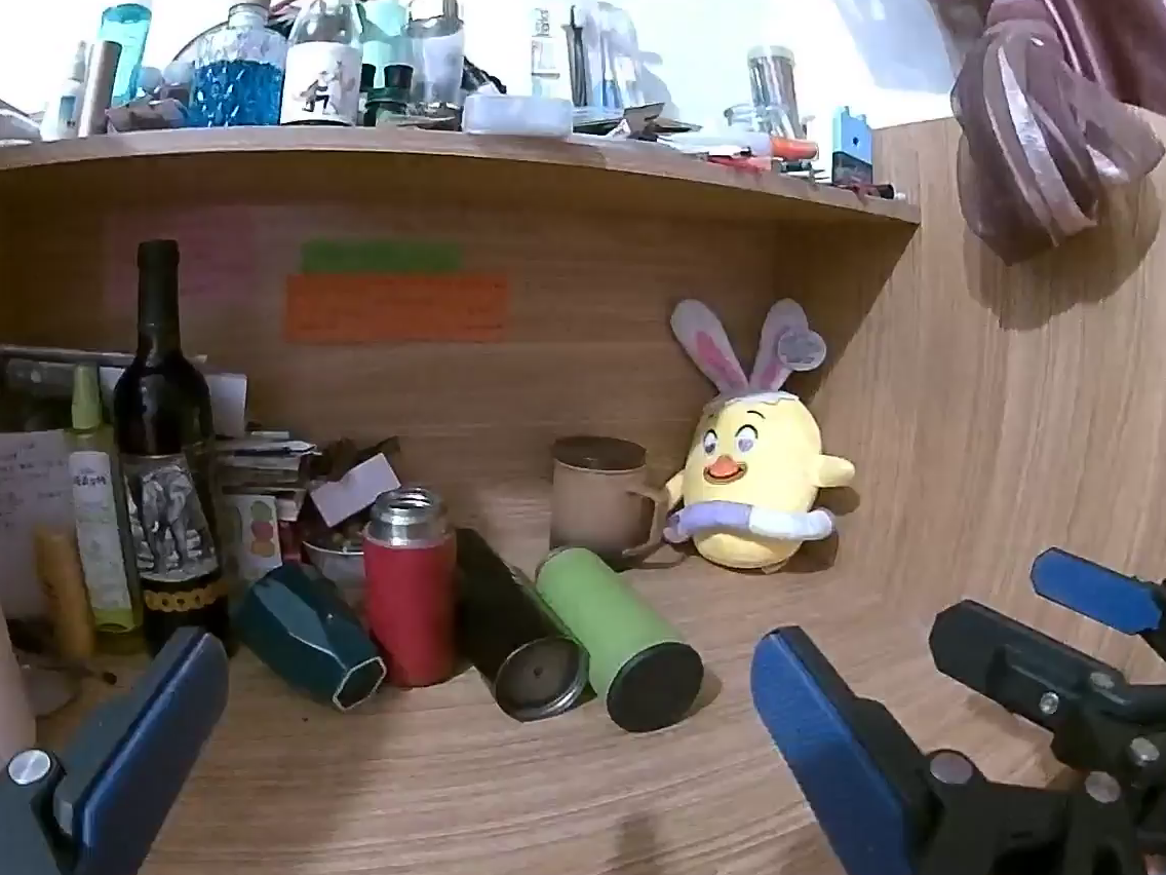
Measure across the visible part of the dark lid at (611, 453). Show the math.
Physical size: about 8.8 cm
Edge pixels: (553, 453), (645, 453)
Apparent size = 645 - 553 = 92 px
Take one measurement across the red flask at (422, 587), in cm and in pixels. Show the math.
Physical size: about 5.8 cm
Edge pixels: (364, 587), (455, 587)
Apparent size = 455 - 364 = 91 px
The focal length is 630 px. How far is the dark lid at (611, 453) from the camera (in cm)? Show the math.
Depth = focal length * physical size / apparent size = 630 * 8.8 / 92 = 60.3 cm
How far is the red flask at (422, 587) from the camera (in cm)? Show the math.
Depth = focal length * physical size / apparent size = 630 * 5.8 / 91 = 40.2 cm
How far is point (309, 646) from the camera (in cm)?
37.0
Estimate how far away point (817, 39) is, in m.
0.552
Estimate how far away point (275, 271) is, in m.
0.530
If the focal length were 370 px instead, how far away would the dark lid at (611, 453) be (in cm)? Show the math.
Depth = focal length * physical size / apparent size = 370 * 8.8 / 92 = 35.4 cm
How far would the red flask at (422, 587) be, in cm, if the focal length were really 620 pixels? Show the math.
Depth = focal length * physical size / apparent size = 620 * 5.8 / 91 = 39.5 cm
